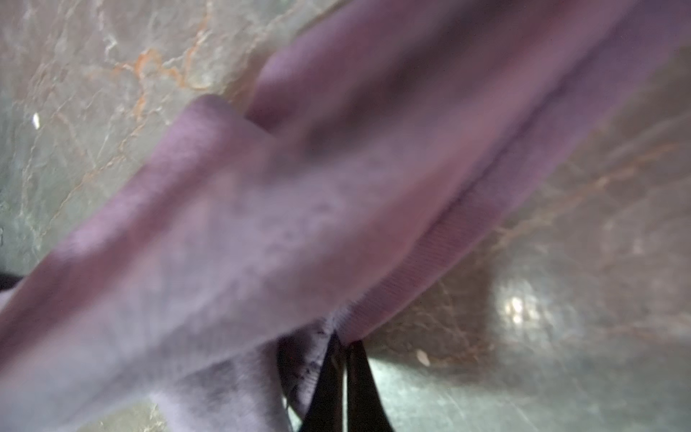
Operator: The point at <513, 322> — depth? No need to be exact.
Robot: Looks like 8 cm.
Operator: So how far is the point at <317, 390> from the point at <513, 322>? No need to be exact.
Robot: I'd say 6 cm.
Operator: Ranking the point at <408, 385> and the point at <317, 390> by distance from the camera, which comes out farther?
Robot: Farther: the point at <408, 385>
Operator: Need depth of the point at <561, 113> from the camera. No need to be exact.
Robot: Roughly 6 cm from the viewpoint.
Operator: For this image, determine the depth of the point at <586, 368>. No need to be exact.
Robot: 7 cm.
